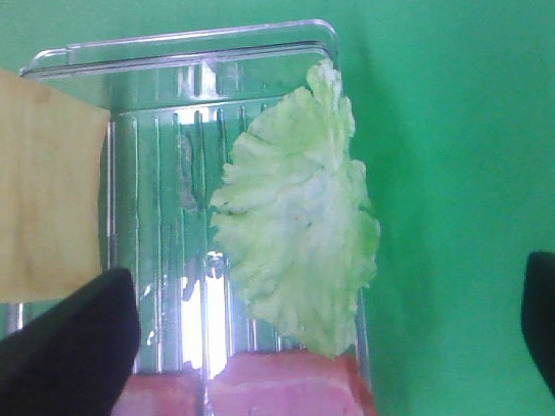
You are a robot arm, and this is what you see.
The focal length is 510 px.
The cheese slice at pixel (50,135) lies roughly 0.157 m from the fingertips.
